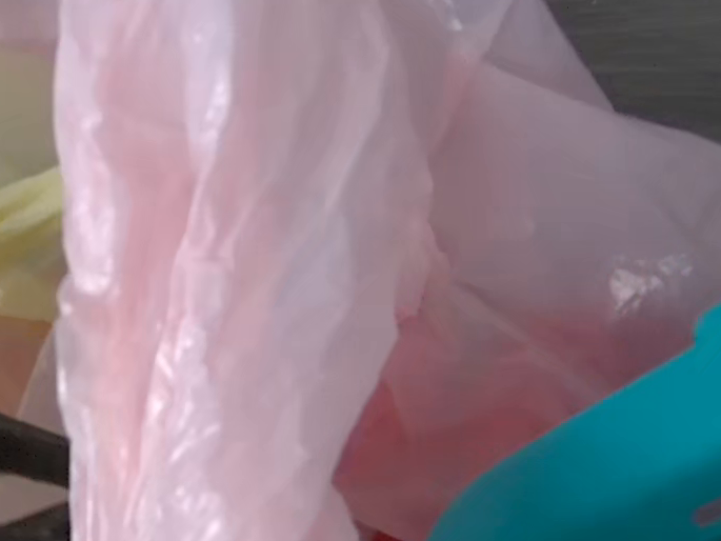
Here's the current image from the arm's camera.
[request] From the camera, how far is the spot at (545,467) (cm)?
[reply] 10.9 cm
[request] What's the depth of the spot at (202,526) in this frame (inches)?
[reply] 3.1 in
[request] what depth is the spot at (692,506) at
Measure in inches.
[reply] 4.3 in
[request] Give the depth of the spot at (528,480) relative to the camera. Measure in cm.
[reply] 10.9 cm
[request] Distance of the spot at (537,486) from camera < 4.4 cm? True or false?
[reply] false
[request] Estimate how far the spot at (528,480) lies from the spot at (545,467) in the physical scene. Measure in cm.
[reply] 0.3 cm
